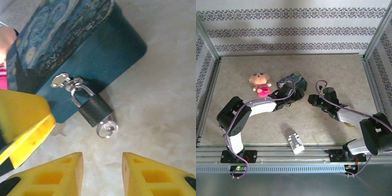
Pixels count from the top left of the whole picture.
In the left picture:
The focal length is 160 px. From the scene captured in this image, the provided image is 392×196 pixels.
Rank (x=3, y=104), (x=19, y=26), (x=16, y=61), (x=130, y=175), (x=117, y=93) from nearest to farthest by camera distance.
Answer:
(x=130, y=175), (x=3, y=104), (x=117, y=93), (x=16, y=61), (x=19, y=26)

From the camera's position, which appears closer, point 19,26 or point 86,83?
point 86,83

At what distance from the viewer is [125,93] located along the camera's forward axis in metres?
0.19

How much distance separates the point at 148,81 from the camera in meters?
0.17

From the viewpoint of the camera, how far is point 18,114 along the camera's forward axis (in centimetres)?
9.5

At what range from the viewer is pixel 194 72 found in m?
0.15

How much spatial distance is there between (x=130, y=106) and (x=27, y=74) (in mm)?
126

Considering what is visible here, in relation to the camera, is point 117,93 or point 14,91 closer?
point 14,91

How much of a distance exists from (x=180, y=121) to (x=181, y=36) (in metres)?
0.09

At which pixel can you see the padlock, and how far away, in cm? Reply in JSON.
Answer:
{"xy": [95, 110], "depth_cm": 16.5}

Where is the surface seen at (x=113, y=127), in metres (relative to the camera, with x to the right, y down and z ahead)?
(0.018, 0.034, 0.185)

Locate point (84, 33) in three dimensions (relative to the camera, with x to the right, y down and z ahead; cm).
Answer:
(-1.1, -5.6, 14.1)

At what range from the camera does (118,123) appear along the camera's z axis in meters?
0.18

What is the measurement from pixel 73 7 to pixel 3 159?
14.9 cm

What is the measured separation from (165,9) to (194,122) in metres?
0.13

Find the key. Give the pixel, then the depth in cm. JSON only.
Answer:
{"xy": [105, 124], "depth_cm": 18.7}

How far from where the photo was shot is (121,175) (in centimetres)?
16.6

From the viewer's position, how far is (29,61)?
0.20 meters

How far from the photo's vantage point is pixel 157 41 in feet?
0.58
